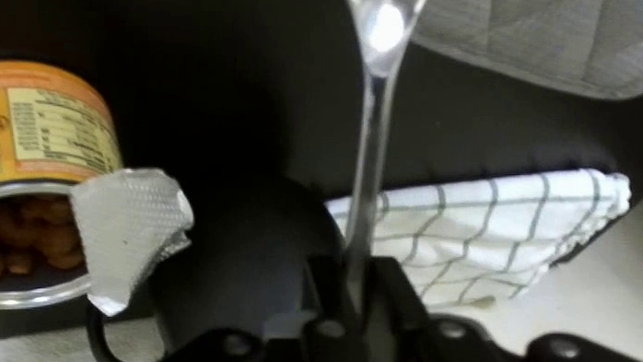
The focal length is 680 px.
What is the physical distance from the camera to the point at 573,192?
0.466 m

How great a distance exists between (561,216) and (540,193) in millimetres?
29

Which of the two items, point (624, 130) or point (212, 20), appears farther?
point (624, 130)

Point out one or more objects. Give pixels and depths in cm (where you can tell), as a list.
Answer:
- open orange-labelled can (9,124): 22.6 cm
- silver spoon (369,115)

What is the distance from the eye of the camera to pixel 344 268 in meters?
0.167

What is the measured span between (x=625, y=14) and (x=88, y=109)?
0.250 m

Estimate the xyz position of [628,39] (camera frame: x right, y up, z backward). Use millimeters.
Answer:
(147, 68, -358)

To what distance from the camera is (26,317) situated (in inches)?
15.87

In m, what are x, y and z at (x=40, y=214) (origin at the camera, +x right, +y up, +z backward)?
(-0.116, -0.013, -0.266)

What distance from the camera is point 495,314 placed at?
0.583m

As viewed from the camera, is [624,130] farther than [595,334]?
No

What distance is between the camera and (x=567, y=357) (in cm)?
12.3

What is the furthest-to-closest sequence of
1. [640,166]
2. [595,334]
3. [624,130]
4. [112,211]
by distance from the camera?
[595,334] > [640,166] > [624,130] > [112,211]

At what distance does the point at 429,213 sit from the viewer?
433 millimetres

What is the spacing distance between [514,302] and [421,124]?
279mm

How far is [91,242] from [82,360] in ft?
0.731

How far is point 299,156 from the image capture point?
0.364 meters

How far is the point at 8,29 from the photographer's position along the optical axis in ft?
0.772
